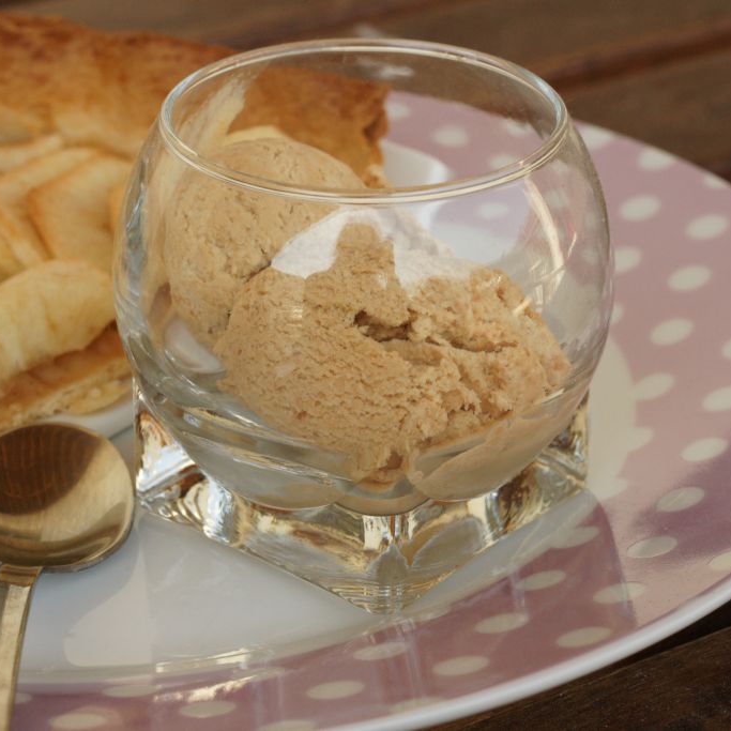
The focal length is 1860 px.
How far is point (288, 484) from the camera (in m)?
0.285
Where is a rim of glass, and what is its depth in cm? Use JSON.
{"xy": [368, 193], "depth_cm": 26.3}
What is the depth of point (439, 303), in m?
0.270
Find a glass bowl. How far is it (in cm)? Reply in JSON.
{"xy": [360, 280], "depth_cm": 26.7}
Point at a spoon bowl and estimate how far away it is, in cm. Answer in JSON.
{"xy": [45, 499], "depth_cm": 30.8}
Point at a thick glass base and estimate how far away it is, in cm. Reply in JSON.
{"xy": [350, 535], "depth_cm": 29.0}
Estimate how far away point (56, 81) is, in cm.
41.4
